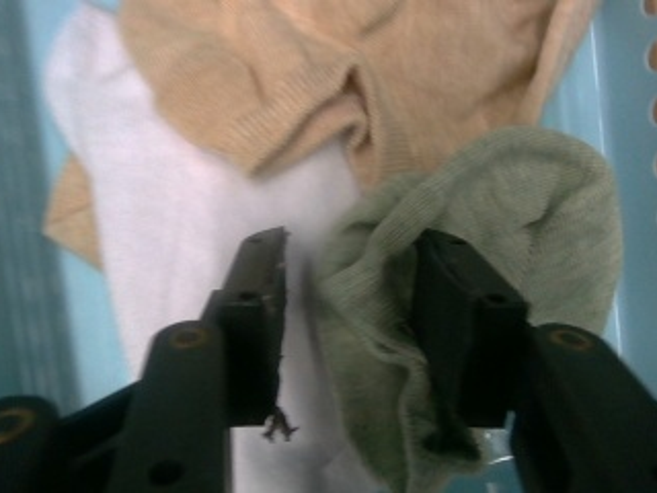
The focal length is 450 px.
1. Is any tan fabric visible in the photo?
Yes, it is.
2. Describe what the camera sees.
A black two-fingered gripper is reaching into a light blue plastic container that holds soft fabric items resembling socks. One is tan, one is white, and one is a muted green, with the green one lying by the right-hand finger.
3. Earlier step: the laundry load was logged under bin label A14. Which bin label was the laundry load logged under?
Bin label A14
4. How far back from the lens is the point at (582,146)? In m, please. Round it. Digits only.
0.10
5. How far does the white sock at (171,237) lie from the point of view of this shot? In m, please. Round it. Digits only.
0.11
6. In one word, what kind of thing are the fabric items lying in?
Basket
7. checking depth order, the green sock at (499,206) or the point at (25,109) nearer the camera?
green sock at (499,206)
